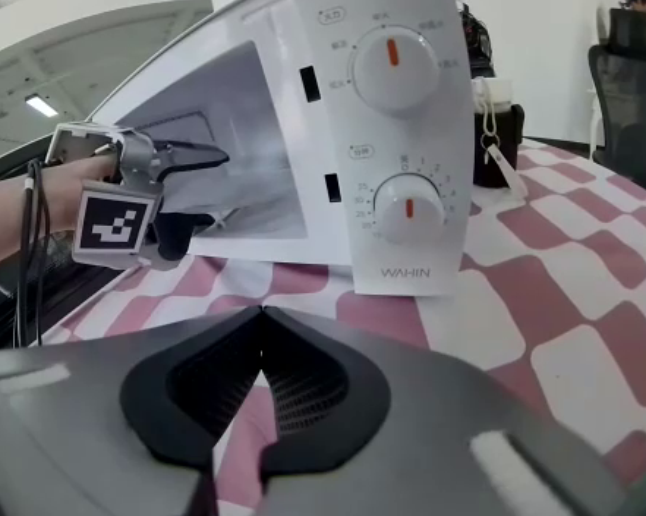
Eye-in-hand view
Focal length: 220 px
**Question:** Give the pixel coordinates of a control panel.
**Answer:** (x=394, y=145)

